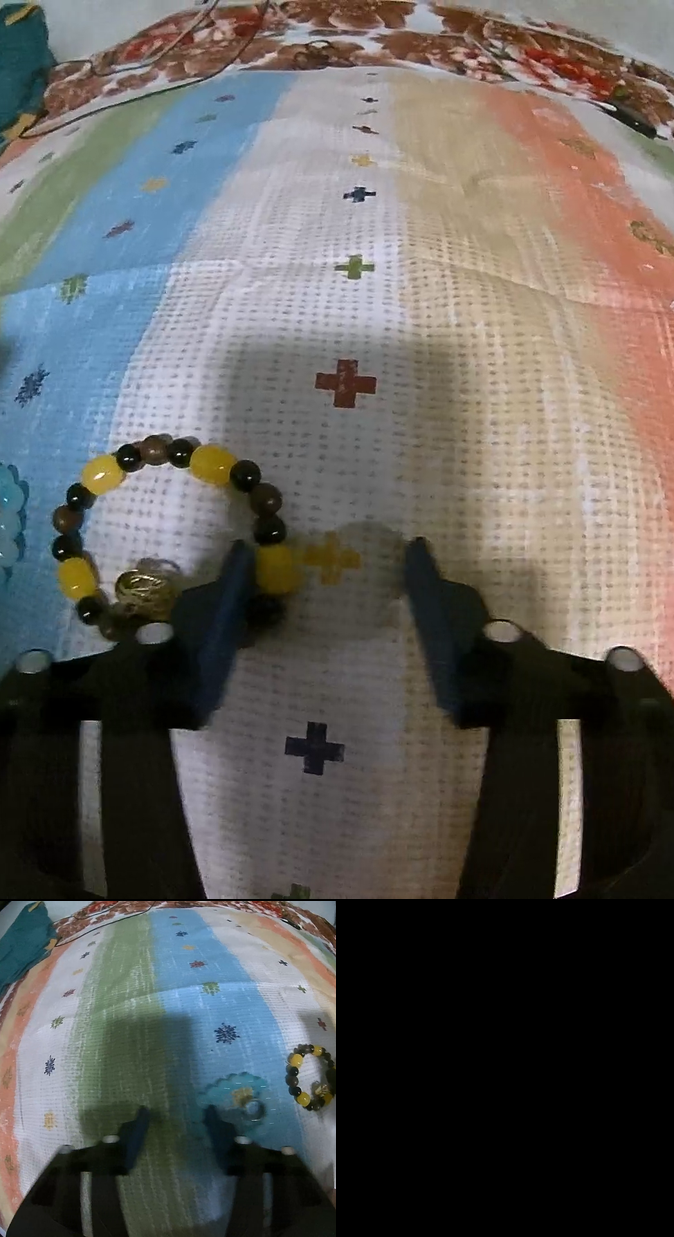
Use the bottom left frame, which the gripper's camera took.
The camera is separated from the striped cloth at (122,1004) by 16 cm.
Along the camera's viewing axis, the surface at (282,957) is 17 cm out.
The estimated distance from the surface at (134,1072) to the striped cloth at (122,1004) is 8 cm.
The distance from the camera to the surface at (171,1005) is 15 cm.
The surface at (107,1101) lies at roughly 12 cm from the camera.
